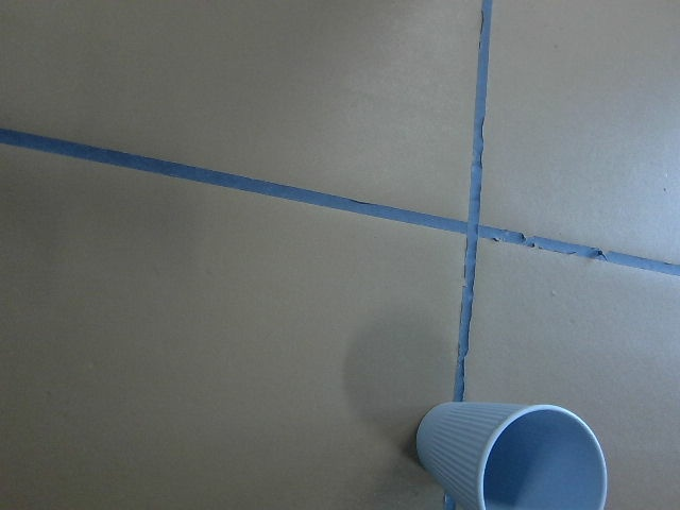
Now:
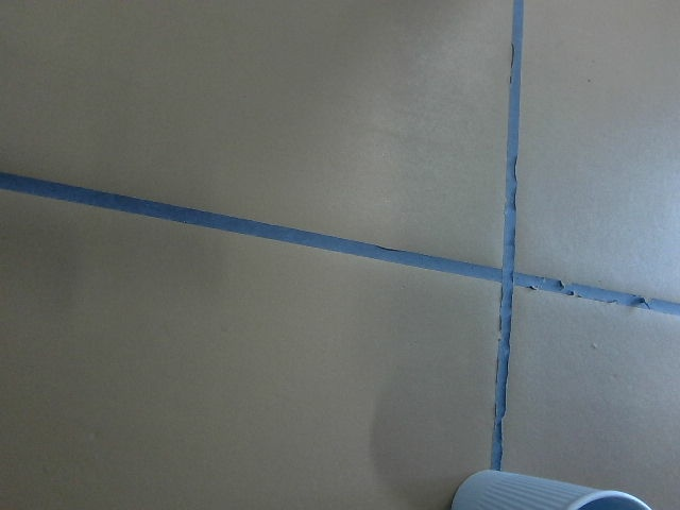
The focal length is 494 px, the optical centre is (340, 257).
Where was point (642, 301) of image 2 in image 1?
[600, 253]
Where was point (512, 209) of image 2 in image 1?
[478, 167]
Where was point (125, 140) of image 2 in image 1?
[116, 100]
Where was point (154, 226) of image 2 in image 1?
[144, 179]
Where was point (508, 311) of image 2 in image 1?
[472, 261]
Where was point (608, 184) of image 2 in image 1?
[571, 144]
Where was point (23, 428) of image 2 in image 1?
[30, 357]
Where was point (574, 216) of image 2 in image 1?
[537, 174]
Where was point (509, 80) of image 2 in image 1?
[478, 45]
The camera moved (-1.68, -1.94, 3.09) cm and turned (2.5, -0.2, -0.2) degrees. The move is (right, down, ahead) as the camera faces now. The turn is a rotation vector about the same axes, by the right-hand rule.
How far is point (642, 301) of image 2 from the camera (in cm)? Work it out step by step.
Same point in image 1: (600, 253)
Lens distortion: small
Corrected for the turn = (600, 253) rotated by (-2.5, 0.2, 0.2) degrees = (602, 275)
Parallax in x = 602 - 642 = -40 px
Pixels from centre = 602 - 340 = 262 px
Depth = (focal length * move right - pixels from centre * move ahead) / parallax = (494 * (-1.68) - 262 * 3.09) / (-40) = (-829.92 - 809.58) / (-40) = -1639.5 / (-40) = 41.0 cm
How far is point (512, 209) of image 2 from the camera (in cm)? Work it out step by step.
Same point in image 1: (478, 167)
Lens distortion: small
Corrected for the turn = (478, 167) rotated by (-2.5, 0.2, 0.2) degrees = (479, 190)
Parallax in x = 479 - 512 = -33 px
Pixels from centre = 479 - 340 = 139 px
Depth = (focal length * move right - pixels from centre * move ahead) / parallax = (494 * (-1.68) - 139 * 3.09) / (-33) = (-829.92 - 429.51) / (-33) = -1259.43 / (-33) = 38.2 cm
